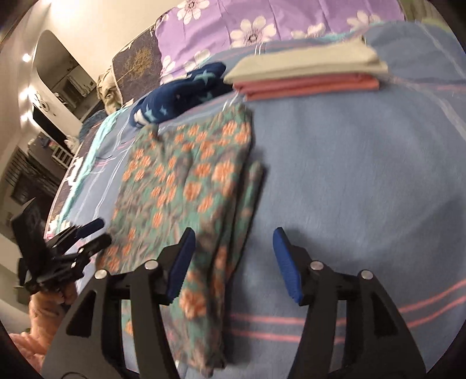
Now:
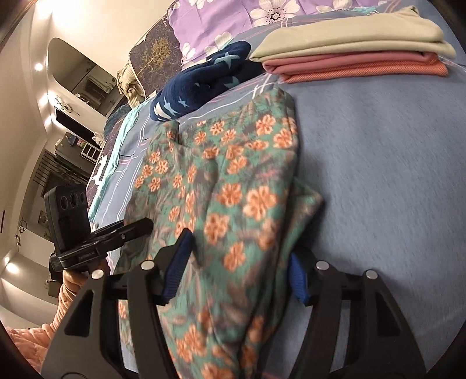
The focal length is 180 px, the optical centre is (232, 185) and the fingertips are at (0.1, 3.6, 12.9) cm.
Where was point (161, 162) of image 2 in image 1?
[145, 157]
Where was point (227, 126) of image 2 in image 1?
[201, 129]
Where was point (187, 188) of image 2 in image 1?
[167, 172]
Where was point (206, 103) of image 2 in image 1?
[183, 113]
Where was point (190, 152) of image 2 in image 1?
[171, 148]
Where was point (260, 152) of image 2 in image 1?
[224, 144]
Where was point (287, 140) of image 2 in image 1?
[243, 138]
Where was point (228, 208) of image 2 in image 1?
[201, 179]
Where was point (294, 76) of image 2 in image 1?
[254, 94]
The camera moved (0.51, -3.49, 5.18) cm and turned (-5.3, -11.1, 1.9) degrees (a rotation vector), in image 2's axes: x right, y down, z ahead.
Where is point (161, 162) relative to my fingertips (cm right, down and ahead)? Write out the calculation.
In image 1: (145, 157)
Lens distortion: too large to triangulate
Depth ≈ 21.9 cm
Right of the camera ≈ -9.2 cm
Down from the camera ≈ -3.0 cm
From the fingertips = (right, down, depth) − fingertips = (-9.2, -3.0, 21.9) − (0.1, 3.6, 12.9) = (-9.3, -6.6, 9.0) cm
Would the fingertips close on that exact spot? no
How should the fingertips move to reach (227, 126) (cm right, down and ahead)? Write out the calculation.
In image 1: (201, 129)
Lens distortion: too large to triangulate
Depth ≈ 18.1 cm
Right of the camera ≈ -0.6 cm
Down from the camera ≈ -6.1 cm
From the fingertips = (right, down, depth) − fingertips = (-0.6, -6.1, 18.1) − (0.1, 3.6, 12.9) = (-0.7, -9.7, 5.2) cm
Would the fingertips close on that exact spot? no
